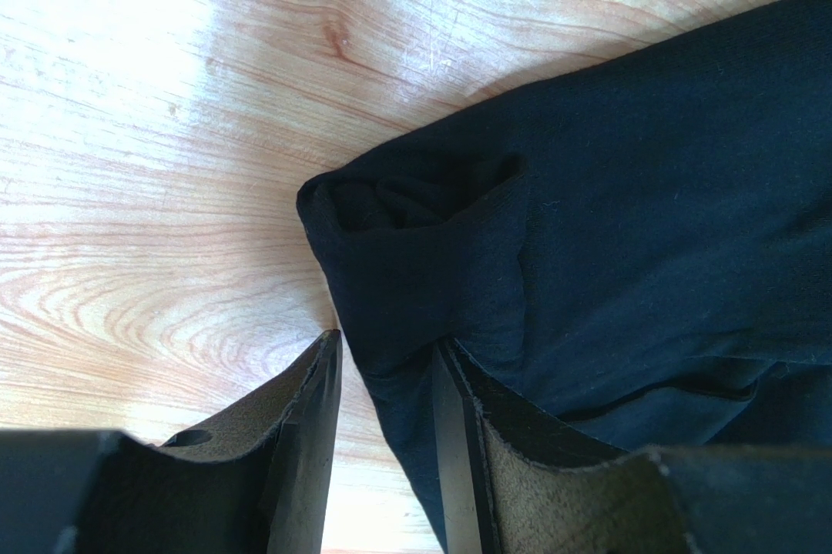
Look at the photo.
- the black t-shirt at (x=642, y=208) distance from fingertips (millimetres): 83
